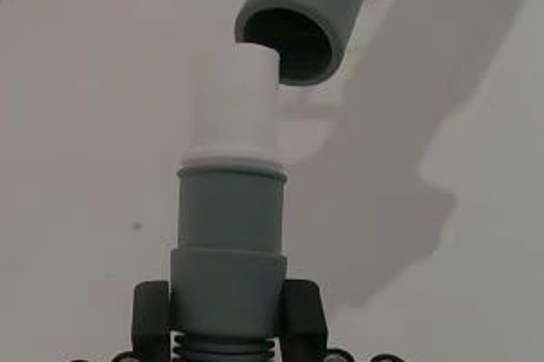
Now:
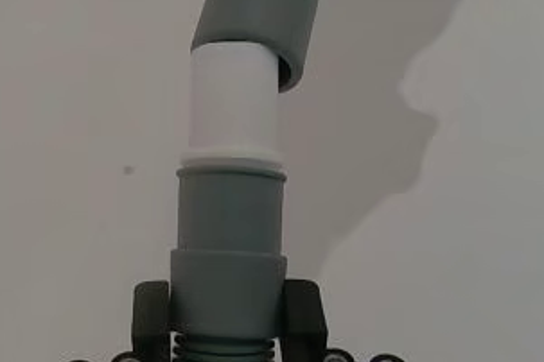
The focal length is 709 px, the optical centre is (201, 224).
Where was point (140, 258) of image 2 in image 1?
hidden
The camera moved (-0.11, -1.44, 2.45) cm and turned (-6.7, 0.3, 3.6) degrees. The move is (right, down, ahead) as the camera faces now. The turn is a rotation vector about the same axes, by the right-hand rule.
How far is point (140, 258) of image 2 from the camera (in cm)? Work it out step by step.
Match in image 1: hidden, so can't triangulate
Depth ≈ 31.5 cm
